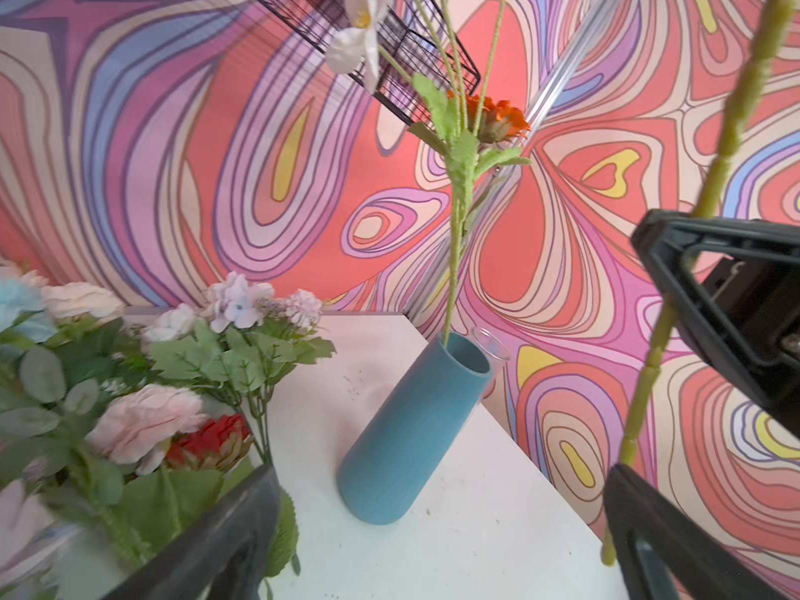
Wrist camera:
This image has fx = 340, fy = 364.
Q: Would a coin placed midway between the blue vase seen at (396, 453) and the long green stem seen at (733, 113) be on the left of the long green stem seen at (733, 113) in the photo?
A: Yes
Q: A list of the two items meant to run from left to right was accidentally written right to left. Which item heads that mistaken list, the blue vase seen at (396, 453) or the long green stem seen at (733, 113)?
A: The long green stem
